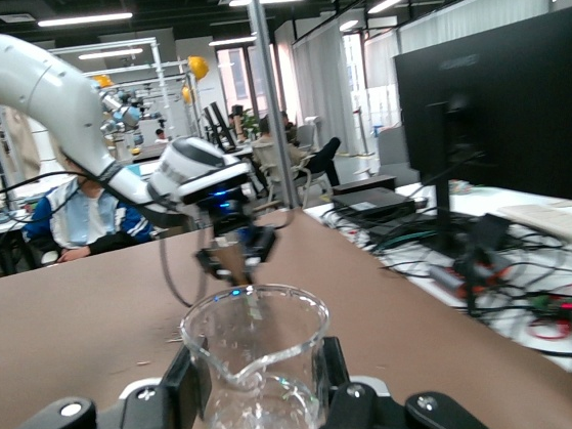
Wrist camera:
Seen from the camera, point 418,103 lies at a depth of 99.1 cm.
Seen from the camera, point 343,386 lies at a depth of 11.8 cm.
Seen from the camera, point 503,380 lies at a depth of 47.9 cm.
Seen from the camera, point 210,211 lies at a depth of 59.3 cm.
Seen from the camera, point 152,182 lies at a depth of 63.2 cm.
Seen from the camera, point 306,358 lies at a depth of 13.1 cm.
